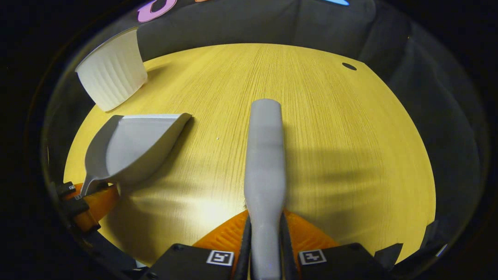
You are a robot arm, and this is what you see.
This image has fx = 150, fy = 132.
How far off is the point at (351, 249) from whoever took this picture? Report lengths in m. The point at (351, 249) sits 0.049 m from the camera.
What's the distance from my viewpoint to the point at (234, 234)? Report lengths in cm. Relative to the camera, the point at (234, 234) sits at a depth of 8.9 cm.
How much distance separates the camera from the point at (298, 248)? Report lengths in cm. The camera is separated from the point at (298, 248) by 6.6 cm.
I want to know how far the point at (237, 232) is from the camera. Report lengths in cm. In this image, the depth of the point at (237, 232) is roughly 9.1 cm.
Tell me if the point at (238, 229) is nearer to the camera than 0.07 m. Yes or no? no
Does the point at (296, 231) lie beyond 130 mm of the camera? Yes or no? no
